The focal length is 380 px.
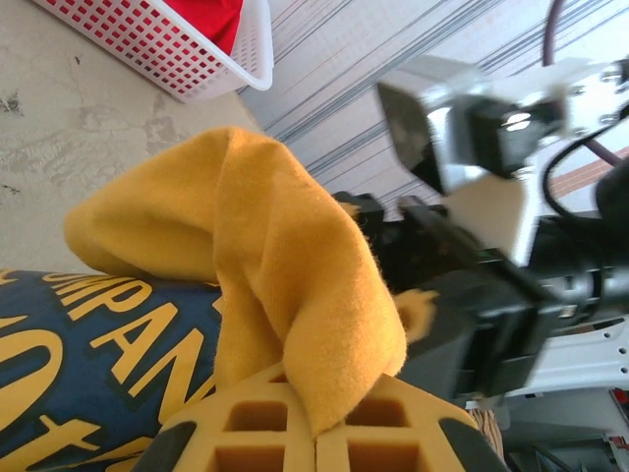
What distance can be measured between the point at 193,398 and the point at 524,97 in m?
0.140

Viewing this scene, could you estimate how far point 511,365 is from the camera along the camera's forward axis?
13.3cm

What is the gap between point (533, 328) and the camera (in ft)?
0.417

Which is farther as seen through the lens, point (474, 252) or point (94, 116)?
point (94, 116)

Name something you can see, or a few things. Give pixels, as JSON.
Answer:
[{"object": "shirt", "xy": [265, 247]}]

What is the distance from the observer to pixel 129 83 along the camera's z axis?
16.01 inches

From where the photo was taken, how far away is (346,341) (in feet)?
0.229

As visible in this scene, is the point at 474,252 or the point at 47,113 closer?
the point at 474,252

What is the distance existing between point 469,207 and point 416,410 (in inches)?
4.60

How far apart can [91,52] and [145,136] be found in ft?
0.315

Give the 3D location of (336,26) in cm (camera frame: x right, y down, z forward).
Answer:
(3.8, -30.3, 55.6)

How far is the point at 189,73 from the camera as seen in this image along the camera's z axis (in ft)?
1.333

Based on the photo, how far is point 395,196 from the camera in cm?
67.8

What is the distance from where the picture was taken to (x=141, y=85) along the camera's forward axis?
42.1 cm

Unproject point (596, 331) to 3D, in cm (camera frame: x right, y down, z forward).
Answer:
(29.0, 10.0, 38.5)

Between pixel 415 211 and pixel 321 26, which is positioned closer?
pixel 415 211

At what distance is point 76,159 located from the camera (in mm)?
325

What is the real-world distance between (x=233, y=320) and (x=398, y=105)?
104mm
